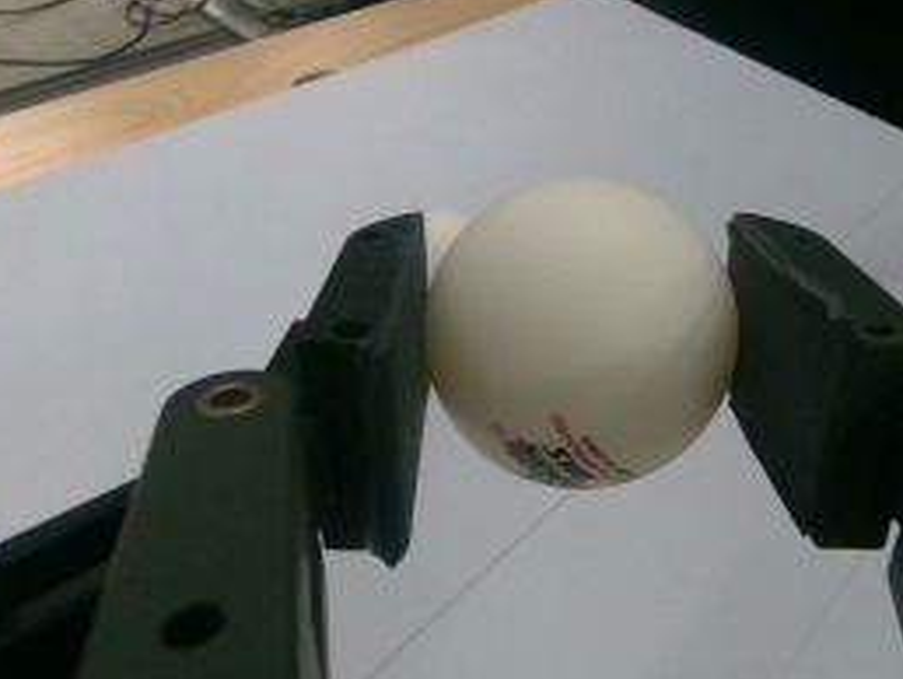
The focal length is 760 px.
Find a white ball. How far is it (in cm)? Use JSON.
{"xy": [582, 334], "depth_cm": 9.6}
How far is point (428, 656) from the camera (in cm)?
23.3
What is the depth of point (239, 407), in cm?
7.5
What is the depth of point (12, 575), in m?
0.068
